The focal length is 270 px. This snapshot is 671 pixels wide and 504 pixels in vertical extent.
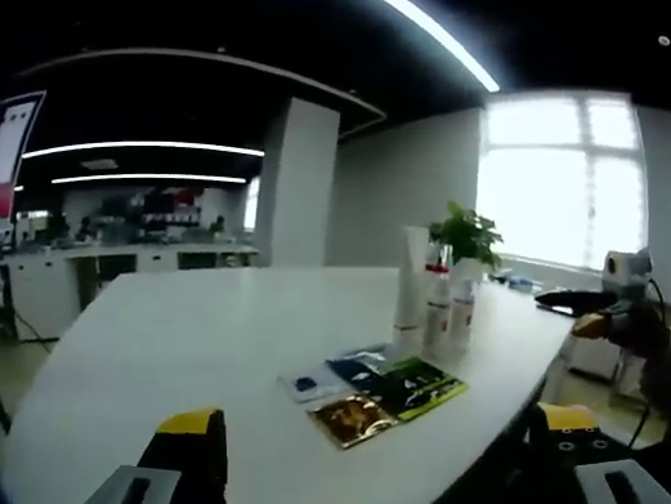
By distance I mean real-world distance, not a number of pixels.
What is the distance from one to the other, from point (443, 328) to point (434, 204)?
9.251 ft

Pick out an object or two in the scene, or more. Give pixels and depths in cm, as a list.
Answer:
- potted plant (466,239): 107.1 cm

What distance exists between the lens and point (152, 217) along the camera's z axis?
15.110ft

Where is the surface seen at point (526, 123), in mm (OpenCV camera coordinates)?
(1838, -1399, 2049)

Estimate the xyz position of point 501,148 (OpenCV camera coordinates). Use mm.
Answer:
(1646, -1129, 2297)

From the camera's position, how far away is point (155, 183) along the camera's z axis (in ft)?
15.44

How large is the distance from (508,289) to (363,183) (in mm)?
3056

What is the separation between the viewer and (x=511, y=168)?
2212 mm

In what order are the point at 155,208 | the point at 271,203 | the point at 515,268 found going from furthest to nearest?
the point at 155,208 > the point at 271,203 > the point at 515,268

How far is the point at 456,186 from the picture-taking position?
270.4 cm

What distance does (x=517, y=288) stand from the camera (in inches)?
44.81

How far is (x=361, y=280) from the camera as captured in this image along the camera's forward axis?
1057mm

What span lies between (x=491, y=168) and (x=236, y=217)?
4.91m

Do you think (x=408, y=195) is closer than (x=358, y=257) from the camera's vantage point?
Yes

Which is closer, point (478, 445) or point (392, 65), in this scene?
point (478, 445)

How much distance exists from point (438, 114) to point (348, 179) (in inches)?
68.73

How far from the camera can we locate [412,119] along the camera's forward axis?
10.582 ft

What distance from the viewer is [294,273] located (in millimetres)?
1111
